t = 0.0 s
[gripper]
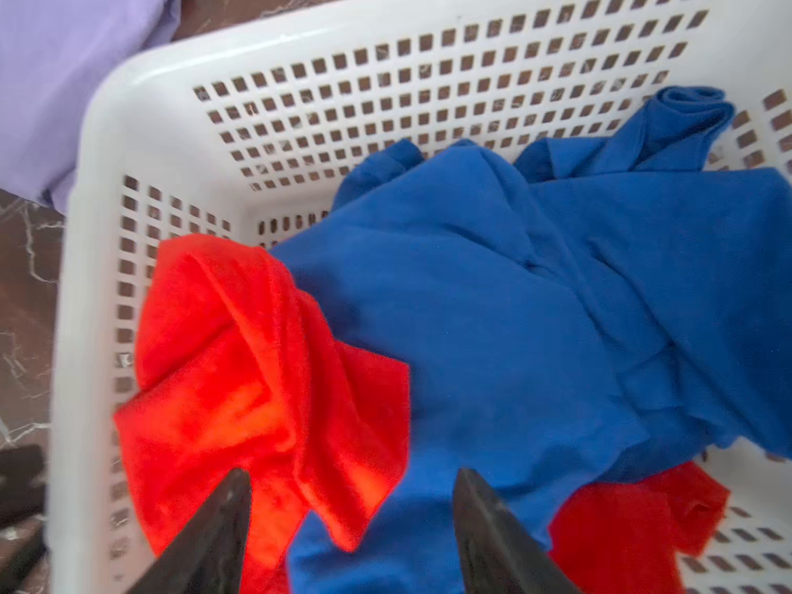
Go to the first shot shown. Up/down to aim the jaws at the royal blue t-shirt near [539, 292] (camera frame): Up.
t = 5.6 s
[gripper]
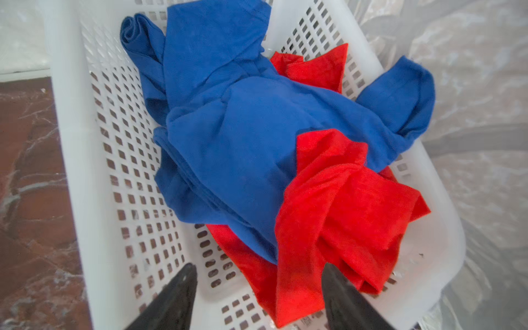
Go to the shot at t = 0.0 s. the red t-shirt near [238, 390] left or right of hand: Left.
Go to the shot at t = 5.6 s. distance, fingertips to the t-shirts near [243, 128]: 10.8 centimeters.
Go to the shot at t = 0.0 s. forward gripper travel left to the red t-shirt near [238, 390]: 3.8 centimeters.
